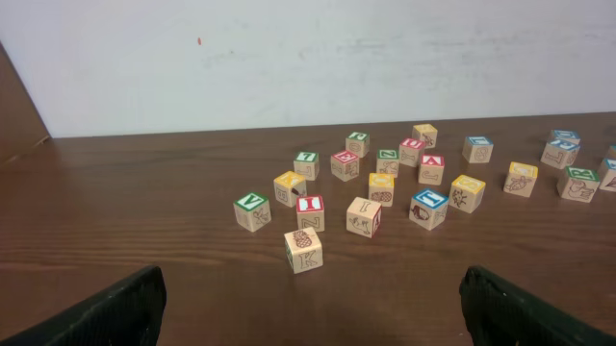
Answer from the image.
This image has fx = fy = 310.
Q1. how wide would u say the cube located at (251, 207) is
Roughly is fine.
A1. Close to 4 centimetres.

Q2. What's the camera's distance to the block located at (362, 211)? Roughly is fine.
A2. 34 centimetres.

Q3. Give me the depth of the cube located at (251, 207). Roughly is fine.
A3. Roughly 35 centimetres.

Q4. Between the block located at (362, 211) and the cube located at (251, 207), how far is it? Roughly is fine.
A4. Looks like 12 centimetres.

